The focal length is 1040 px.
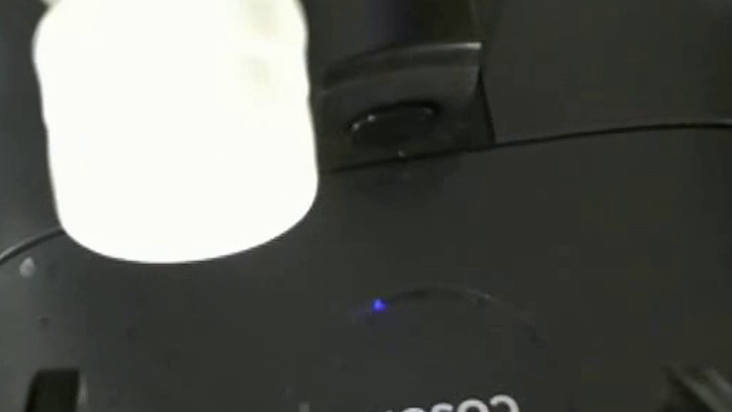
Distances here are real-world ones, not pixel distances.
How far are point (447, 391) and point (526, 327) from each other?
0.022 meters

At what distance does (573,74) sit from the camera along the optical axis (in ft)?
0.859

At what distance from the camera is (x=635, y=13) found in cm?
27.5

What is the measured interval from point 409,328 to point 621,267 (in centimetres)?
4.9

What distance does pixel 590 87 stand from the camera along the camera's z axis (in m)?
0.261

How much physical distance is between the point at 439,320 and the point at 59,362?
91mm

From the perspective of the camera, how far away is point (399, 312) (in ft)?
0.774

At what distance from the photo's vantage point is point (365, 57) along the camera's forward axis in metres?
0.211

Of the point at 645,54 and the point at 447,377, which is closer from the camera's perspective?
the point at 447,377

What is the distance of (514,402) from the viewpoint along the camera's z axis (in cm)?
23.0

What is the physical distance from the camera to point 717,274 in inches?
9.85

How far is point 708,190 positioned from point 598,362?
0.167 ft

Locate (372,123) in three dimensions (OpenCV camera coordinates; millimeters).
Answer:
(1, -17, 229)

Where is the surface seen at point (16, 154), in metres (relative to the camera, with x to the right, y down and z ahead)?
(-0.092, -0.014, 0.268)

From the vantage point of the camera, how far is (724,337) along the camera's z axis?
245 mm

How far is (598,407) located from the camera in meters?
0.231

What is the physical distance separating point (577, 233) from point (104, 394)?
11.3 centimetres

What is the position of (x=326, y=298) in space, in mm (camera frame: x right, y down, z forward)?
(-9, 21, 237)

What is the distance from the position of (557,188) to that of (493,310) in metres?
0.032
